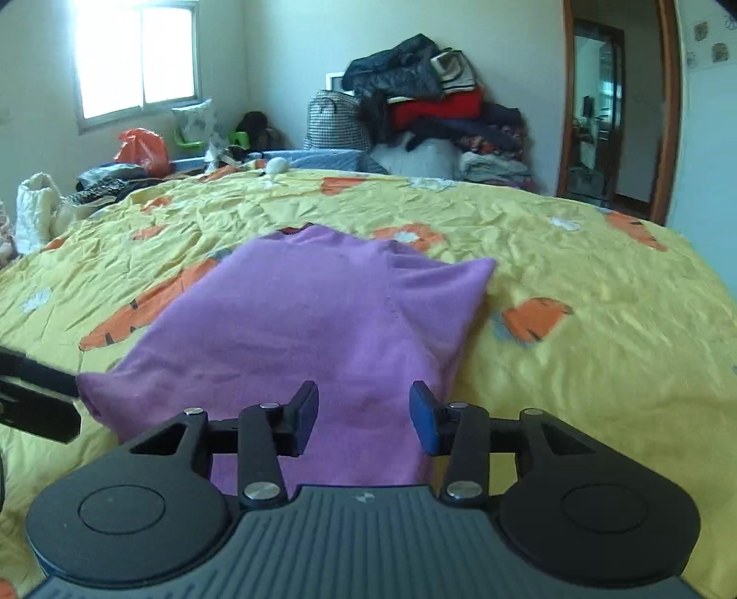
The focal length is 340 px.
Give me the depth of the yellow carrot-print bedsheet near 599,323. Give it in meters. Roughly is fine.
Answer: Looks like 0.25 metres.
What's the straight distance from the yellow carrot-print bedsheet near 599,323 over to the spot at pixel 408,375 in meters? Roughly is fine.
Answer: Roughly 0.19 metres in a straight line.
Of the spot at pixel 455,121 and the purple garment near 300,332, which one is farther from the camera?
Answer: The spot at pixel 455,121, by depth.
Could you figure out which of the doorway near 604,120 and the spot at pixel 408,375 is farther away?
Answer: The doorway near 604,120 is more distant.
